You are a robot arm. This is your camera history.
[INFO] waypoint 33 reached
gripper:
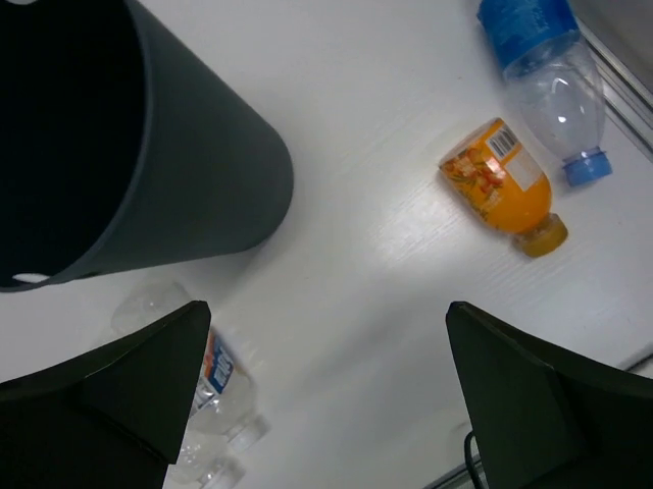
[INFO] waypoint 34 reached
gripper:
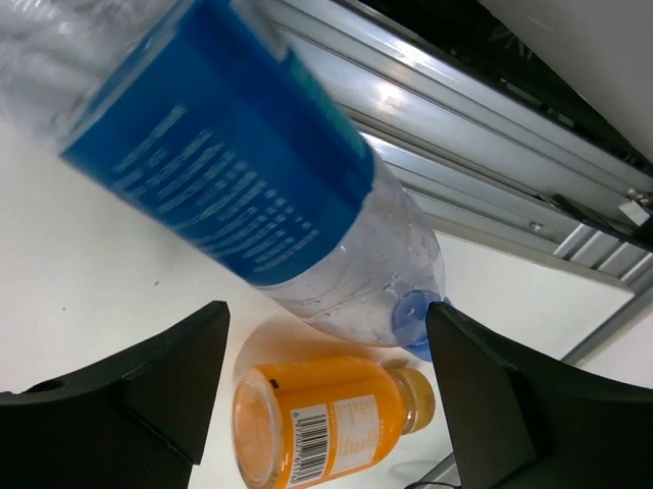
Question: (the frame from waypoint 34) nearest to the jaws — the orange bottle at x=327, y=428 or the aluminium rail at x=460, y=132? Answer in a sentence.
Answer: Weighing the orange bottle at x=327, y=428 against the aluminium rail at x=460, y=132, the one closer to the hand is the orange bottle.

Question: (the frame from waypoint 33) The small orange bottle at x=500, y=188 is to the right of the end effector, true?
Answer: yes

